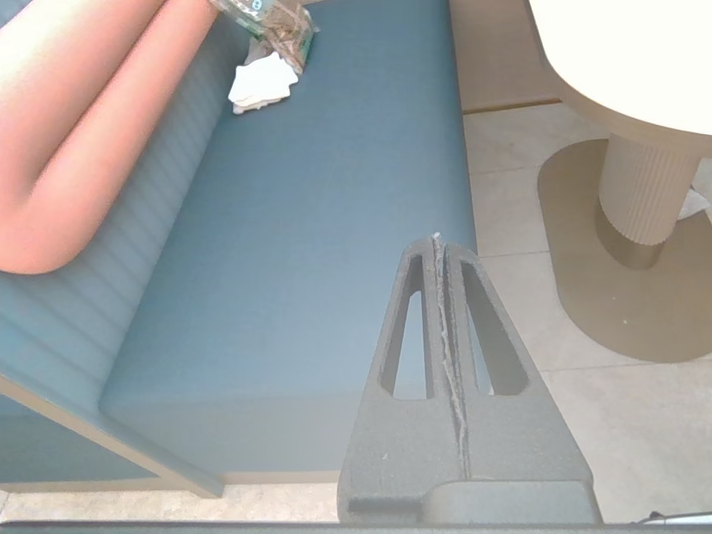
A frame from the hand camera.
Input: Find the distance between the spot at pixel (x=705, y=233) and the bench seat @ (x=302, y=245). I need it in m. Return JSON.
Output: {"result_m": 0.987}
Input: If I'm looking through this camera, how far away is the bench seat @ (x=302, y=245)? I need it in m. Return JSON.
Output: {"result_m": 0.759}
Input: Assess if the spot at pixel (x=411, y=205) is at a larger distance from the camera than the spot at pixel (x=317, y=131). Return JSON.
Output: {"result": false}
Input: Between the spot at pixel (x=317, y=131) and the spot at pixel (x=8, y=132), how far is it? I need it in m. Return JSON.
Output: {"result_m": 0.506}
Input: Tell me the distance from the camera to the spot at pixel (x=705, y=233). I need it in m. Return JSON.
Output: {"result_m": 1.106}
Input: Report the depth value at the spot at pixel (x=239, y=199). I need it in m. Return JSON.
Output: {"result_m": 0.873}
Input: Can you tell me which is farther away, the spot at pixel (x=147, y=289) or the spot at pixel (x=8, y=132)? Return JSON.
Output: {"result": "spot at pixel (x=147, y=289)"}
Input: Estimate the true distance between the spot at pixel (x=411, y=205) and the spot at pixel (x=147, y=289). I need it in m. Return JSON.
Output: {"result_m": 0.432}
